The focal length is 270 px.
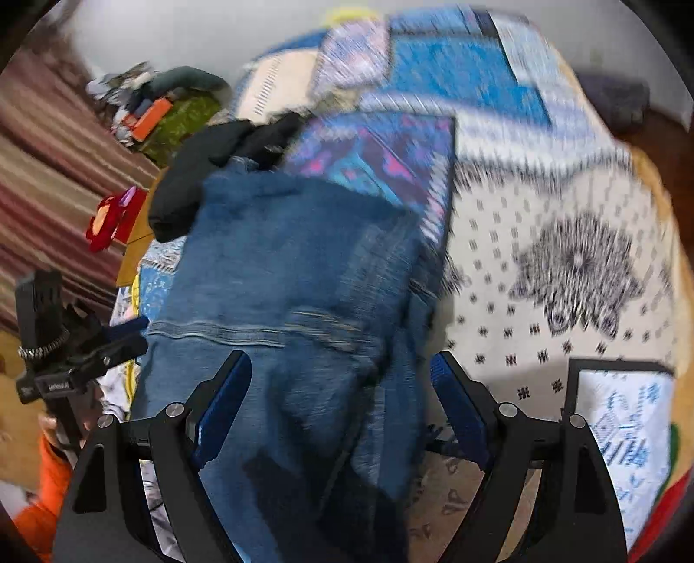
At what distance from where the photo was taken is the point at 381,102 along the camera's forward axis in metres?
0.27

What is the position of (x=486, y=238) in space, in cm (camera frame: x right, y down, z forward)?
(11.7, -3.8, 18.8)

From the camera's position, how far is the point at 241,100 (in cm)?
45.8

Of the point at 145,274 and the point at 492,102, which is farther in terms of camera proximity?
the point at 145,274

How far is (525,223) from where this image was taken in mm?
175

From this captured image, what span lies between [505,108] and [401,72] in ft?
0.66

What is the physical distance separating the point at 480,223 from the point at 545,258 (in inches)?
2.80

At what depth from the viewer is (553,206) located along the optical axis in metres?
0.16

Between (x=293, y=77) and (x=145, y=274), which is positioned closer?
(x=145, y=274)

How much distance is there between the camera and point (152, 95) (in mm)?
914

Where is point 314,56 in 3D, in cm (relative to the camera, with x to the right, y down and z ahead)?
(-5.6, -51.8, 43.6)

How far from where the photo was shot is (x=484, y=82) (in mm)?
275

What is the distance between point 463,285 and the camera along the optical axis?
0.18 meters

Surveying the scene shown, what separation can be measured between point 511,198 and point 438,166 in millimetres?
78

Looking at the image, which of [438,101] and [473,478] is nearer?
[473,478]

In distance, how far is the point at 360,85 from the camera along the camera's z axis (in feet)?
1.17

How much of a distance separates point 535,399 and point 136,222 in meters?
1.07
